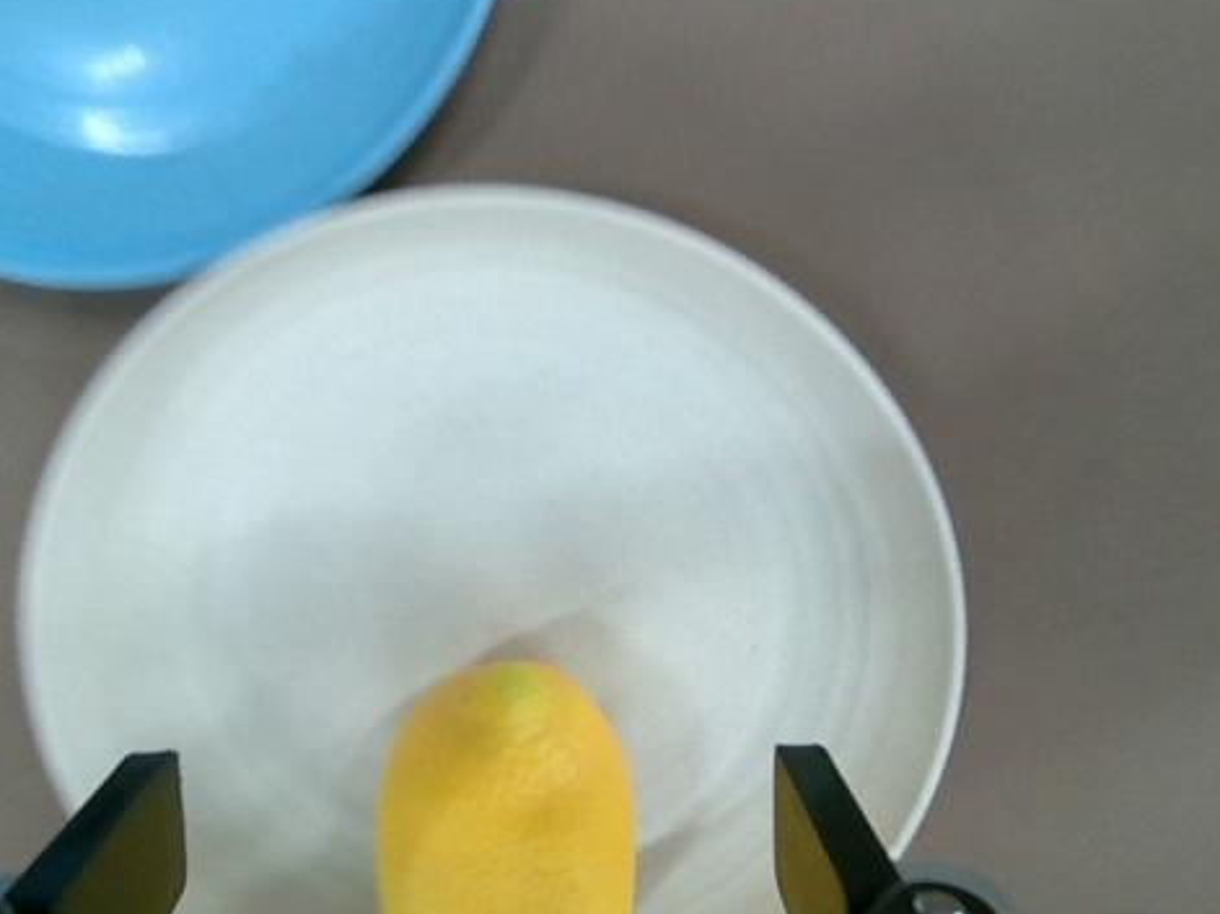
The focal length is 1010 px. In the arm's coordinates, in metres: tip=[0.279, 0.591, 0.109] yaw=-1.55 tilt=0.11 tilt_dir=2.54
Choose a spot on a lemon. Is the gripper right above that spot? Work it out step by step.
Lemon: pixel (508, 837)
Going straight down, the gripper lands at: (523, 550)
Gap right in the picture ≈ 0.001 m
Gap up in the picture ≈ -0.043 m
Picture right, in the arm's axes = (cos(yaw), sin(yaw)) = (cos(-1.55), sin(-1.55)) = (0.021, -1.000)
Picture up, in the arm's axes = (-sin(yaw), cos(yaw)) = (1.000, 0.021)
Move = gap right · picture right + gap up · picture up = 0.001 · (0.021, -1.000) + (-0.043) · (1.000, 0.021) = (-0.043, -0.002) m
Goal = tip + move = (0.279, 0.591) + (-0.043, -0.002) = (0.236, 0.589) m
Distance to move = √((-0.043)² + (-0.002)²) = 0.043 m
Lined up (within 0.02 m)? 0.043 ≥ 0.02, so no
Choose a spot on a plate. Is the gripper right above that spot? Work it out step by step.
Plate: pixel (485, 420)
Going straight down, the gripper lands at: (523, 550)
Gap right in the picture ≈ -0.009 m
Gap up in the picture ≈ 0.035 m
Picture right, in the arm's axes = (cos(yaw), sin(yaw)) = (cos(-1.55), sin(-1.55)) = (0.021, -1.000)
Picture up, in the arm's axes = (-sin(yaw), cos(yaw)) = (1.000, 0.021)
Move = gap right · picture right + gap up · picture up = -0.009 · (0.021, -1.000) + 0.035 · (1.000, 0.021) = (0.035, 0.010) m
Goal = tip + move = (0.279, 0.591) + (0.035, 0.010) = (0.314, 0.601) m
Distance to move = √(0.035² + 0.010²) = 0.036 m
Lined up (within 0.02 m)? 0.036 ≥ 0.02, so no
